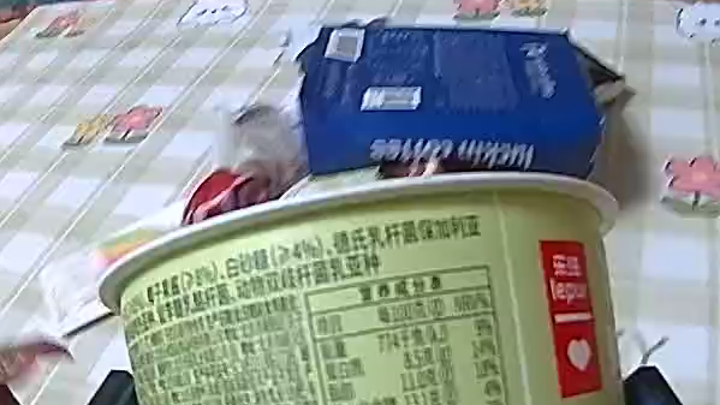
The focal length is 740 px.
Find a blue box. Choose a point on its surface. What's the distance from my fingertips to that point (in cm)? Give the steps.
Where the fingertips would meet: at (392, 396), depth ≈ 12.9 cm
Blue box: at (387, 91), depth ≈ 37.2 cm
Forward = object depth - fingertip depth = 37.2 - 12.9 = 24.3 cm
Right of the fingertips ≈ 0.0 cm
Down from the fingertips ≈ -8.7 cm
Distance = √(forward² + right² + down²) = √(24.3² + 0.0² + (-8.7)²) = 25.8 cm
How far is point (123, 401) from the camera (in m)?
0.10
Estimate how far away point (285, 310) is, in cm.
8.1
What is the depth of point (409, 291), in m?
0.08
